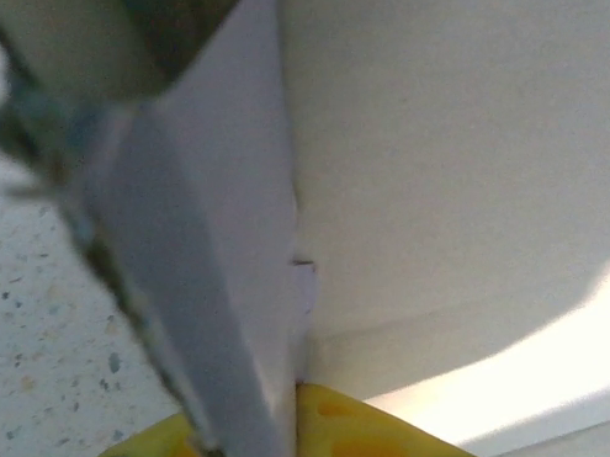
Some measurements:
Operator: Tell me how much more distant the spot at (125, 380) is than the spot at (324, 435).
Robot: The spot at (125, 380) sits 6.4 cm further back.
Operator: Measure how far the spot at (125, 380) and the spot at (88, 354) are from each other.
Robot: Looks like 1.4 cm.
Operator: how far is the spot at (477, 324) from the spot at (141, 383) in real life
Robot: Roughly 9.4 cm.
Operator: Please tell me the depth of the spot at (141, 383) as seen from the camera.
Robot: Looks like 13.4 cm.
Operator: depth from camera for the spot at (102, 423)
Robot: The spot at (102, 423) sits about 13.1 cm away.
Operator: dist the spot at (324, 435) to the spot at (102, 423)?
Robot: About 8.9 cm.
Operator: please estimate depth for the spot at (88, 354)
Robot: It's about 13.7 cm away.
